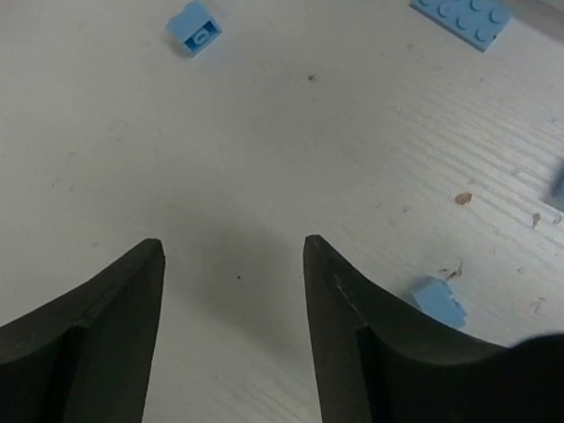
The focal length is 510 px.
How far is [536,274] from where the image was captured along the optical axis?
7.02 inches

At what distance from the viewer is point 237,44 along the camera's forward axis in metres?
0.20

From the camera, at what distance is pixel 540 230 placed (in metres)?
0.18

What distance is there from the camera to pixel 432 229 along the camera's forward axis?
0.603 ft

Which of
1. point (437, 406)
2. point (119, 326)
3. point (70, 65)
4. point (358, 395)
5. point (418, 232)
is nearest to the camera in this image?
point (437, 406)

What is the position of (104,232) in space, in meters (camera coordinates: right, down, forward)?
(-0.072, 0.008, 0.203)

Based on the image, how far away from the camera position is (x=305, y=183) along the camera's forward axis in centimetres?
19.1

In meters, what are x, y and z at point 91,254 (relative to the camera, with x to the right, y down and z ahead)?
(-0.077, 0.017, 0.204)

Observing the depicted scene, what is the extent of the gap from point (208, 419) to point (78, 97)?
13.9cm

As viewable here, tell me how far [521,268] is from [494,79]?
66 millimetres

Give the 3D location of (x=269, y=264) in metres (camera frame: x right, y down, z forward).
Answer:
(-0.005, 0.020, 0.192)

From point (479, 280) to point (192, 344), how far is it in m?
0.11

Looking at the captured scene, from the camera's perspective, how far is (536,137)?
179mm

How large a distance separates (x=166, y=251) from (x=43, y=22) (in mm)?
114

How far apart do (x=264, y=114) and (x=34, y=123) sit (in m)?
0.10

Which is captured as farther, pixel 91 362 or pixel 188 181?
pixel 188 181

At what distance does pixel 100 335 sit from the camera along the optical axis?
3.44 inches

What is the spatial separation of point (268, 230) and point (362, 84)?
6.5cm

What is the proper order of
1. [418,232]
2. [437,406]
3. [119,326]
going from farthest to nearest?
[418,232]
[119,326]
[437,406]

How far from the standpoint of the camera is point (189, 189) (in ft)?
0.65

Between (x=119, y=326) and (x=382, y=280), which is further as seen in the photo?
(x=382, y=280)

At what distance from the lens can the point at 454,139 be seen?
0.602 ft

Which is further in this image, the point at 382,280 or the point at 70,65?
the point at 70,65
